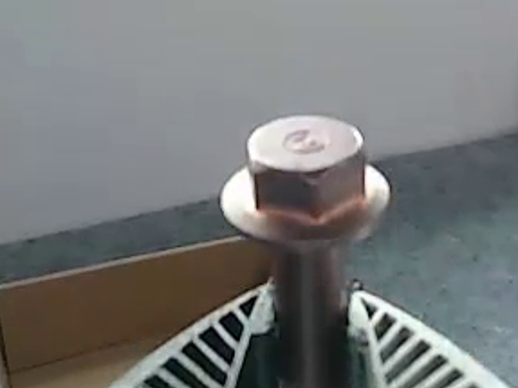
Could the gripper sweep through the whole left half of the photo and hit the part of the box at pixel (69, 331)?
Answer: yes
Is the right half of the image free of the part of the box at pixel (69, 331)?
Answer: yes
